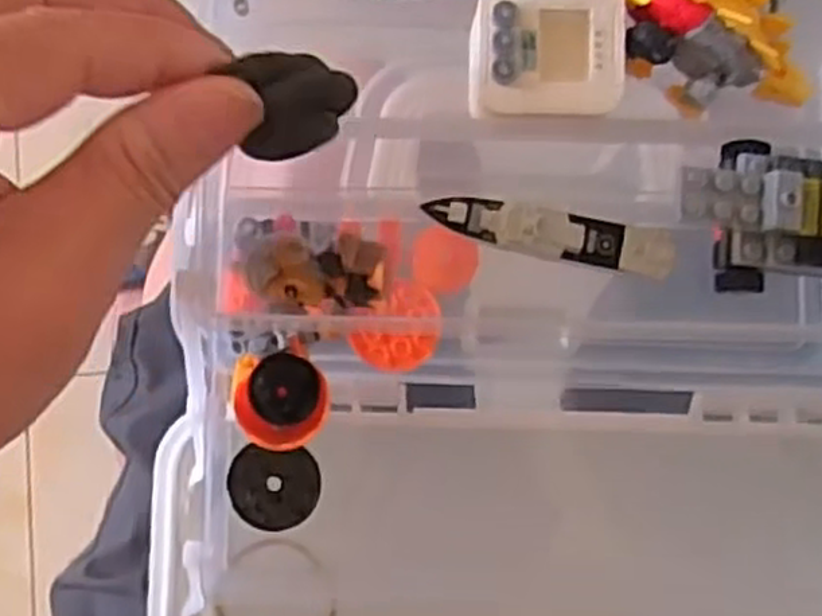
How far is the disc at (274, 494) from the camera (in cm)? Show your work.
Opposite edges: (226, 484), (321, 484)
Physical size ≈ 3.2 cm
Size in pixels = 321 − 226 = 95 px
Focal length ≈ 960 px
Depth = focal length × physical size ÷ size in pixels = 960 × 3.2 ÷ 95 = 32.3 cm
